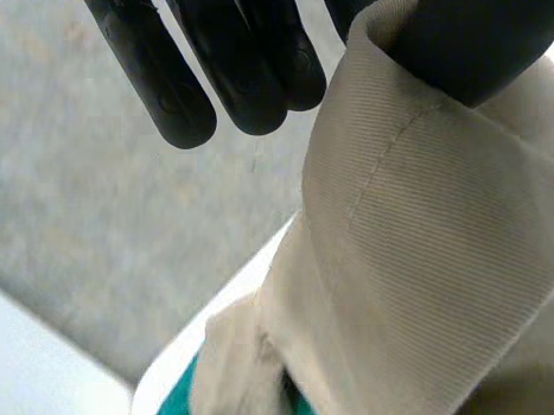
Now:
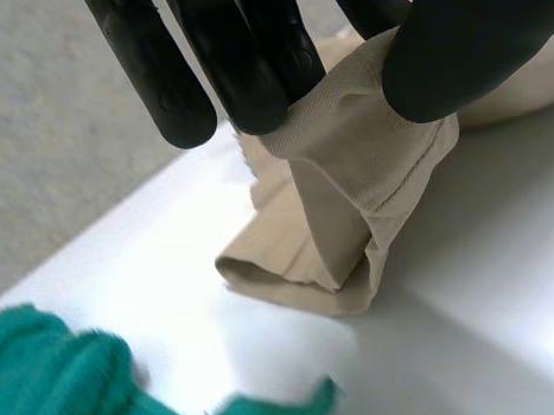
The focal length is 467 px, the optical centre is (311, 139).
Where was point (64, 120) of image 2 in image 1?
[230, 162]
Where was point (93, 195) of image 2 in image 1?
[259, 222]
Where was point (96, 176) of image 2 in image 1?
[260, 206]
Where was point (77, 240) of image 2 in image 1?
[252, 262]
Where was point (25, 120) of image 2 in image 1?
[201, 166]
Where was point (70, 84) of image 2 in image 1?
[232, 132]
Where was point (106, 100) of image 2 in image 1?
[261, 140]
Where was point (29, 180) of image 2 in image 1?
[209, 216]
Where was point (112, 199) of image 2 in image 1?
[274, 225]
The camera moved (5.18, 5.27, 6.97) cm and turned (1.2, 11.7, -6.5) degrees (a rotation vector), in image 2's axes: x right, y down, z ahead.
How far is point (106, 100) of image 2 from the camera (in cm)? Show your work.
In image 1: (261, 140)
Lens distortion: small
Without the rotation = (261, 140) rotated by (-1.2, -11.7, 6.5) degrees = (161, 139)
Disparity in x = 161 - 106 = 55 px
Pixels from centre = 161 - 311 = -150 px
Depth = (focal length × move right - pixels from centre × move ahead) / disparity = (467 × 5.18 - (-150) × 6.97) / 55 = (2419.06 - (-1045.5)) / 55 = 3464.56 / 55 = 63.0 cm
